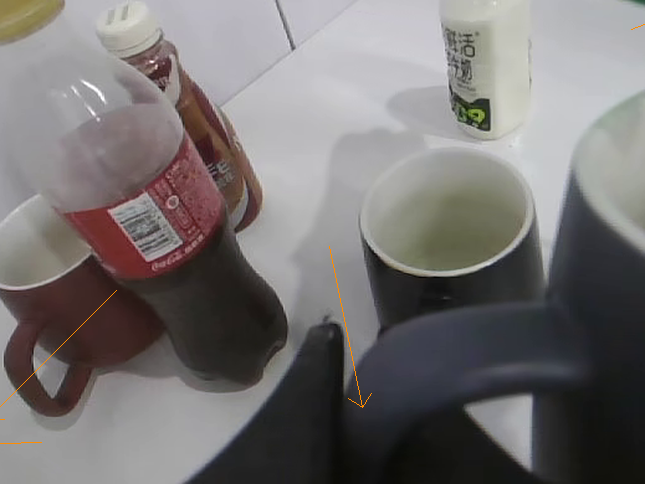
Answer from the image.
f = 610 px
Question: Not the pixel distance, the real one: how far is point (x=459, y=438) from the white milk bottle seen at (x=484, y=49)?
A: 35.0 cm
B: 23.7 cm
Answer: A: 35.0 cm

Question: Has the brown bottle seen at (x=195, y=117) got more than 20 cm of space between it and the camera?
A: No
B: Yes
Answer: B: Yes

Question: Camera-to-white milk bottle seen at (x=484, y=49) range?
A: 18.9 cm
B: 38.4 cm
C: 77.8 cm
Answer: B: 38.4 cm

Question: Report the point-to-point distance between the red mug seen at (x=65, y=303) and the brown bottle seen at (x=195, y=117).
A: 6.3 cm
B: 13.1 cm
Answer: B: 13.1 cm

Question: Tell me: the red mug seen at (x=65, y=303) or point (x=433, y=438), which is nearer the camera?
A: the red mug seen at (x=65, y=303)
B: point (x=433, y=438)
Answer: B: point (x=433, y=438)

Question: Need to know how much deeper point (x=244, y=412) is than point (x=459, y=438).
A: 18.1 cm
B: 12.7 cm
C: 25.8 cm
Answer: C: 25.8 cm

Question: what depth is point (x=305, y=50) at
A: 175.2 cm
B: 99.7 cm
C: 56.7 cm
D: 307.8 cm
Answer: C: 56.7 cm

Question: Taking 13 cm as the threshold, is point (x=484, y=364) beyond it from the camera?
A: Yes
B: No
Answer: B: No

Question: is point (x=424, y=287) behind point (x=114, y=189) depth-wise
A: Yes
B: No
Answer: A: Yes

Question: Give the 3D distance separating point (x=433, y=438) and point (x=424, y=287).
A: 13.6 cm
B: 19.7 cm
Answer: B: 19.7 cm

